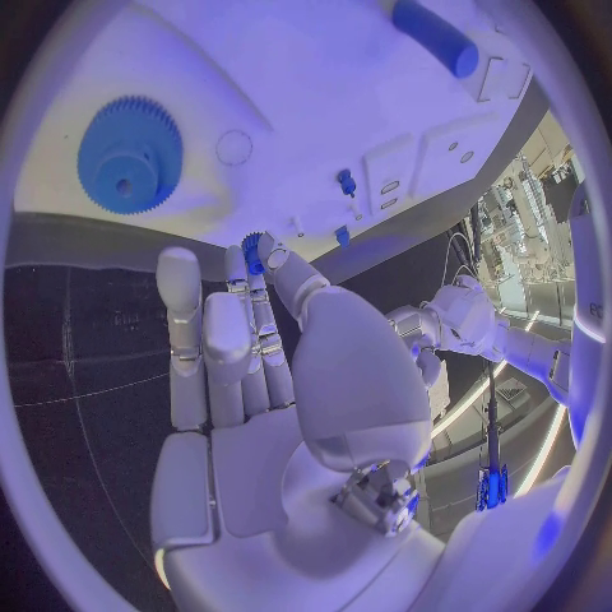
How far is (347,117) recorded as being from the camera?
0.287 feet

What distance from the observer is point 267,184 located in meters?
0.126

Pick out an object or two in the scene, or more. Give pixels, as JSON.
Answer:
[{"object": "blue gear", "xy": [129, 153]}]

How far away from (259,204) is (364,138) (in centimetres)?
10.2

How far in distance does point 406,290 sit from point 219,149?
29.01 inches

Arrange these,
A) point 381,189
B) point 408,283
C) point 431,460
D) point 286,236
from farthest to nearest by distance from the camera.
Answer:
point 431,460 > point 408,283 > point 286,236 > point 381,189

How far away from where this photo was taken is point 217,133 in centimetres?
7.2

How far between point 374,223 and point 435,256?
1.744 ft

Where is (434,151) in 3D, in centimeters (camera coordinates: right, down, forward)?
(13.8, -12.8, 11.7)

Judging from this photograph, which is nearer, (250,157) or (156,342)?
(250,157)

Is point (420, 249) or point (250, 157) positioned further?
point (420, 249)

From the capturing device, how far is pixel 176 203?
10.1 centimetres

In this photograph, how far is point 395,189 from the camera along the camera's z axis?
0.569 ft

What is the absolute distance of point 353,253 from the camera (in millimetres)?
387

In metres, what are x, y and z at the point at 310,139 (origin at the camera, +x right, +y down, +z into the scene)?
(0.007, -0.093, 0.099)

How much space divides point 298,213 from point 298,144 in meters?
0.080

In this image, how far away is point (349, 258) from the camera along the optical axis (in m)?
0.421

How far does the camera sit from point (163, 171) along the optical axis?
2.42 inches
